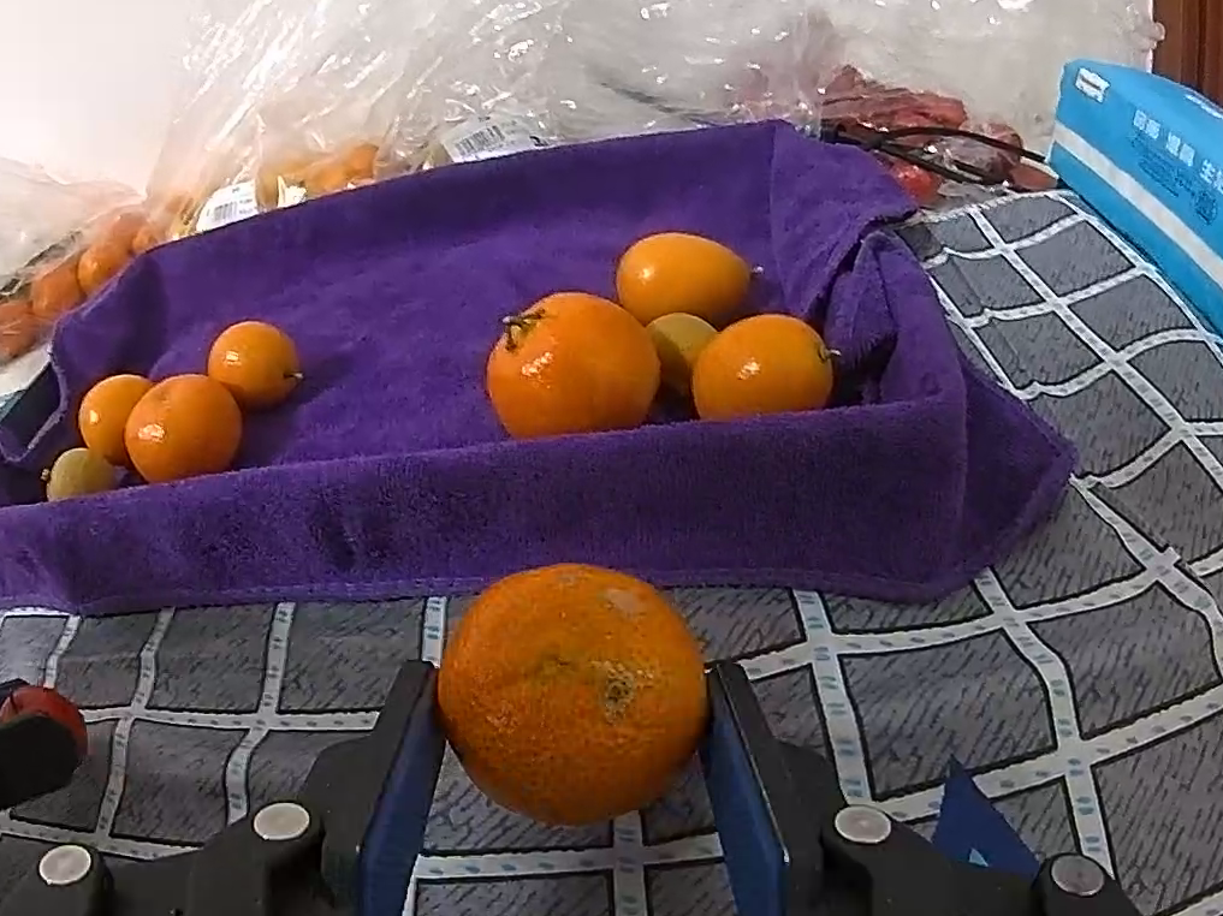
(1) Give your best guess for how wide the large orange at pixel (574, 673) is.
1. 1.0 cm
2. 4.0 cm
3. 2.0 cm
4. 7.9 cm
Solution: 2. 4.0 cm
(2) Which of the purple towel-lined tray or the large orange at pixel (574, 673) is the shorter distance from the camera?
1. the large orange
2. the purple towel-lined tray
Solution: 1. the large orange
